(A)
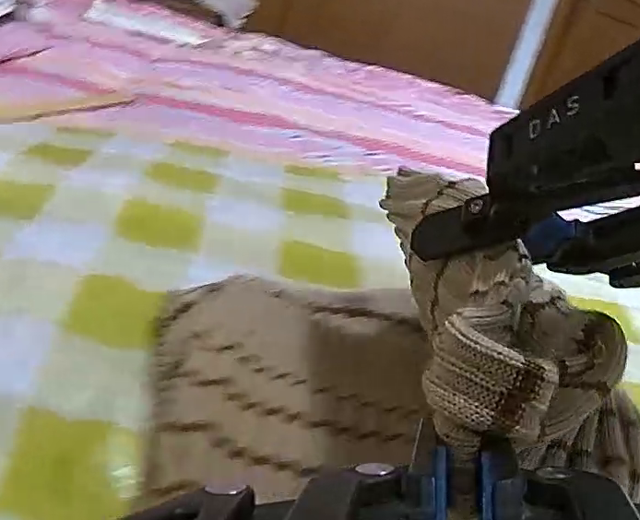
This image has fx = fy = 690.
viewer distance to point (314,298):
40.2cm.
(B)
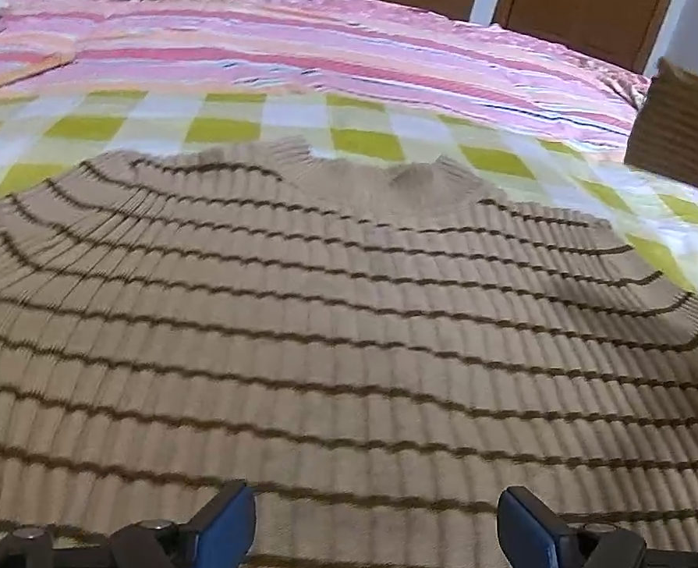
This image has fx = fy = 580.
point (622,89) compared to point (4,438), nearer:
Point (4,438).
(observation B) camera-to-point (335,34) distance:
78.1cm.
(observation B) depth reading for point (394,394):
23.6cm.
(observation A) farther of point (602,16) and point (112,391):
Point (602,16).
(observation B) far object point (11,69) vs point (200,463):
Point (11,69).
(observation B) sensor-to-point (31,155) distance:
35.9cm.
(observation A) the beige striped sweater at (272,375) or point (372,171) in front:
The beige striped sweater at (272,375).
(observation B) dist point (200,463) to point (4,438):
7.6cm.
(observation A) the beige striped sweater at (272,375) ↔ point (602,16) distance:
294.7cm.
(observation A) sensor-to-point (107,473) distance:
25.5cm.
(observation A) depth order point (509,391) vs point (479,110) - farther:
Point (479,110).
